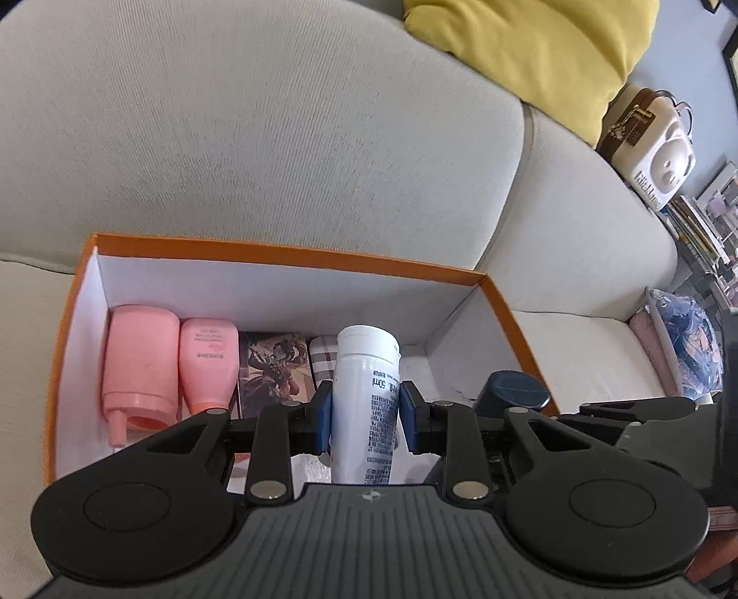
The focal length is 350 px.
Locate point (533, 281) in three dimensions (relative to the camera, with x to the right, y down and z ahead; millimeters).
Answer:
(258, -43, 510)

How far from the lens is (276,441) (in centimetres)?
7.8

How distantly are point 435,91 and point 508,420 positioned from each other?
0.336 metres

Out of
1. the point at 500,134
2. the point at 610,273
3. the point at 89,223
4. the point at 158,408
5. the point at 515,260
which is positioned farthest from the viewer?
the point at 610,273

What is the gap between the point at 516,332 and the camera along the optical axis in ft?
0.826

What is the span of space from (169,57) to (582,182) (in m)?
0.563

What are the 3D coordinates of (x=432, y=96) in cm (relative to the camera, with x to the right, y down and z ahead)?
(6.2, -22.0, 30.5)

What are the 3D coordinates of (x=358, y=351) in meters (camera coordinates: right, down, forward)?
(-0.006, 0.017, 0.132)

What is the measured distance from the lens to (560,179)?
42.0 cm

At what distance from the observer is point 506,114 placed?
34.8 centimetres

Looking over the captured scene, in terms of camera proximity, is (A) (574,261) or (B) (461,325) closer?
(B) (461,325)

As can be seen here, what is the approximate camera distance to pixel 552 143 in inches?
15.49

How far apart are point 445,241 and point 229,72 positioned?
11.94 inches

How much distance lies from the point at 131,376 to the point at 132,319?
0.039 metres

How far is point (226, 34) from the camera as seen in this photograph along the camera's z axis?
208mm

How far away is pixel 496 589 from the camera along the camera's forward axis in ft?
0.117

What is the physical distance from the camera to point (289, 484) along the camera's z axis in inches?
2.45

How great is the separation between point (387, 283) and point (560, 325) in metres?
0.430

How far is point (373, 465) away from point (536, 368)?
16.9cm

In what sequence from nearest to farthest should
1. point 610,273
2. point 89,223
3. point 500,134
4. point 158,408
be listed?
point 158,408, point 89,223, point 500,134, point 610,273

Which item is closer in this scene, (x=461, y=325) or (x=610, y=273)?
(x=461, y=325)

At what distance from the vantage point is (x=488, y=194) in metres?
0.389
